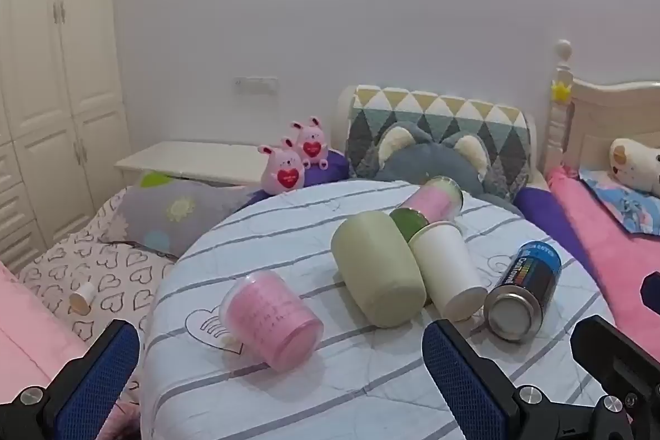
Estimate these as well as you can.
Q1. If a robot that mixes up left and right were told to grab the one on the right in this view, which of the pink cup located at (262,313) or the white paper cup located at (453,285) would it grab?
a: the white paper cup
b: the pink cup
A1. b

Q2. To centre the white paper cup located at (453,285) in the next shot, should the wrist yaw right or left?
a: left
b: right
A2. b

